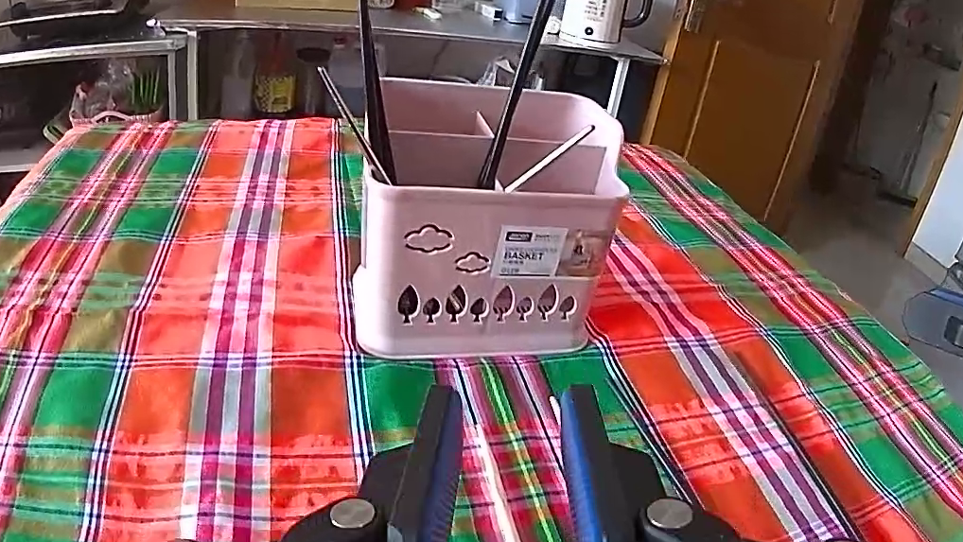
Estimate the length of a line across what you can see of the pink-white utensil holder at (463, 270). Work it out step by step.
Physical span ≈ 14.1 cm
Edge pixels: (362, 214), (612, 237)
Span in pixels = sqrt((612 - 362)^2 + (237 - 214)^2) = 251 px
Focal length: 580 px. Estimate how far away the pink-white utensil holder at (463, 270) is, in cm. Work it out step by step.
Distance = focal length * physical span / span in pixels = 580 * 14.1 / 251 = 32.6 cm
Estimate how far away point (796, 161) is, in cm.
187.4
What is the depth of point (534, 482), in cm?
27.2
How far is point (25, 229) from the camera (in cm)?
33.9
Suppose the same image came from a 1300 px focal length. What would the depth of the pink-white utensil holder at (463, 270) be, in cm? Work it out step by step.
Distance = focal length * physical span / span in pixels = 1300 * 14.1 / 251 = 73.0 cm
